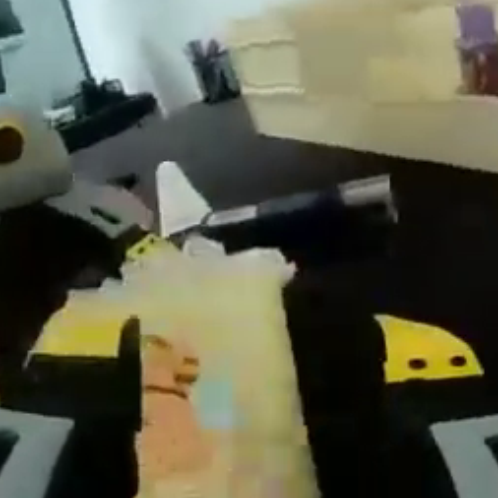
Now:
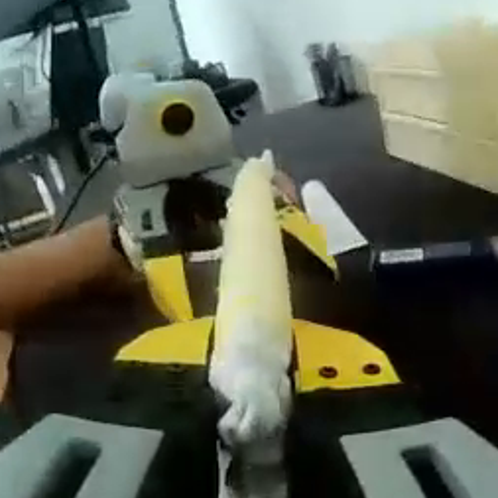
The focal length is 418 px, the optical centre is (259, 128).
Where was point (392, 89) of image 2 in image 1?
[250, 61]
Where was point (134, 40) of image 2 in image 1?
[35, 69]
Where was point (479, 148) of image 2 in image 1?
[339, 103]
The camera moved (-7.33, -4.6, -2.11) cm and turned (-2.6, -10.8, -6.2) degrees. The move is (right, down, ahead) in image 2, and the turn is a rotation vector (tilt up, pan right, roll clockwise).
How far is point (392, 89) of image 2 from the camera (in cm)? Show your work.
Match in image 1: (250, 61)
Lens distortion: too large to triangulate
Depth ≈ 48.3 cm
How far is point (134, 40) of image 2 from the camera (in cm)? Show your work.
Match in image 1: (35, 69)
Lens distortion: too large to triangulate
Depth ≈ 264.0 cm
